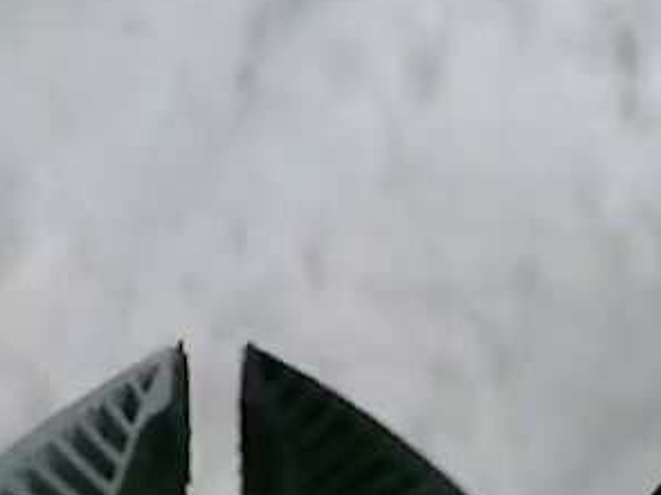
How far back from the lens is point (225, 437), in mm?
Roughly 169 mm
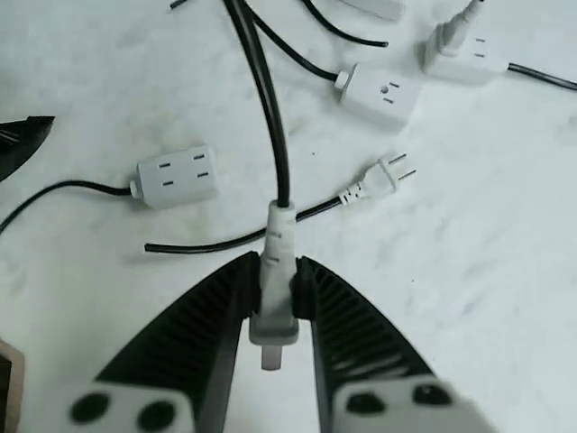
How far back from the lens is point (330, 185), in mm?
Roughly 274 mm
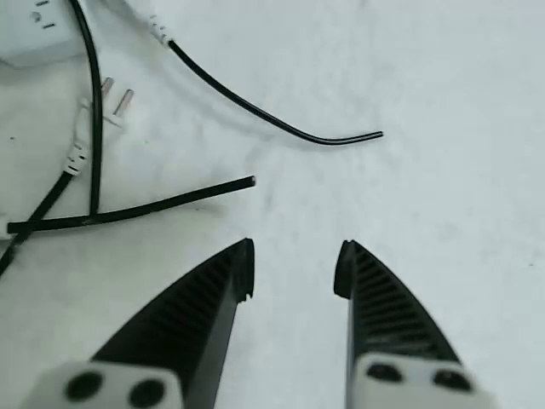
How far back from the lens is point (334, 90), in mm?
Roughly 212 mm
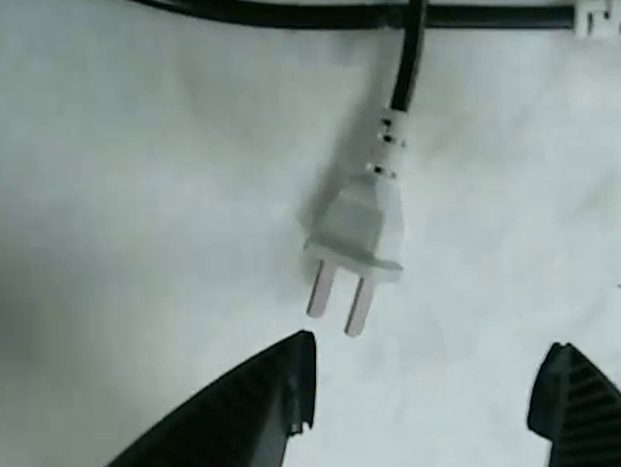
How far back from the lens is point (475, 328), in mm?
Roughly 171 mm
